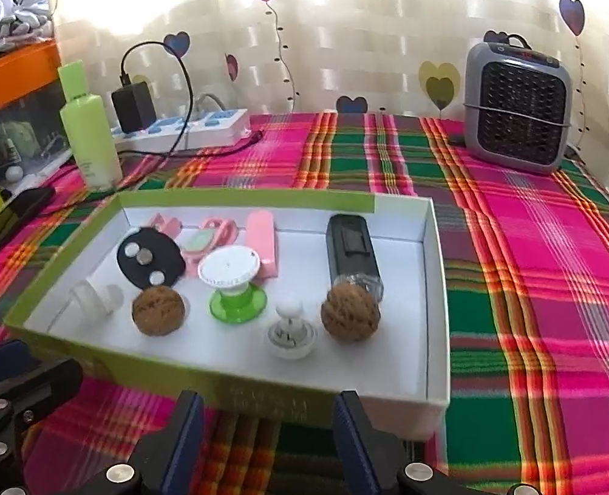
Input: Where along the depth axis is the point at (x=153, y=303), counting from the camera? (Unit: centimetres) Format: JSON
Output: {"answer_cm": 18.8}
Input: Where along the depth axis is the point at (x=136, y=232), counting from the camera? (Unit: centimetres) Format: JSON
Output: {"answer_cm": 23.4}
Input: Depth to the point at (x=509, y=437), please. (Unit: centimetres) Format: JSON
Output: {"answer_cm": 13.7}
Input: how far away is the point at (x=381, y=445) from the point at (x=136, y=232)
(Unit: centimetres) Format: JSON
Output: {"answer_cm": 21.0}
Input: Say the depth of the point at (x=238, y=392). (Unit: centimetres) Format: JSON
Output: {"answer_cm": 14.3}
